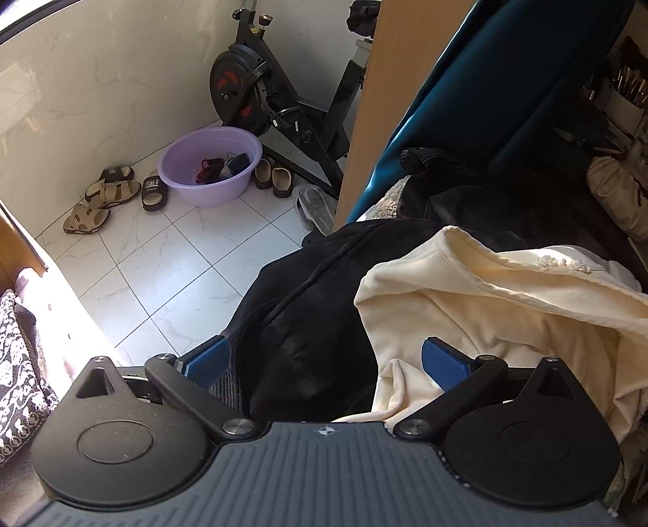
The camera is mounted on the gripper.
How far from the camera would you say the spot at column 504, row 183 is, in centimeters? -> roughly 47.1 centimeters
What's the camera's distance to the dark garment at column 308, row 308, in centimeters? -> roughly 33.5 centimeters
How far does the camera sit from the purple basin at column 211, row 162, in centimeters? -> roughly 130.7 centimeters
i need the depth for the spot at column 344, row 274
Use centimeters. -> roughly 34.0 centimeters
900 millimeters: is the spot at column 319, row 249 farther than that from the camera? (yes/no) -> no
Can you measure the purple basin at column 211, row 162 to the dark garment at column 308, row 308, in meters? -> roughly 1.230 meters
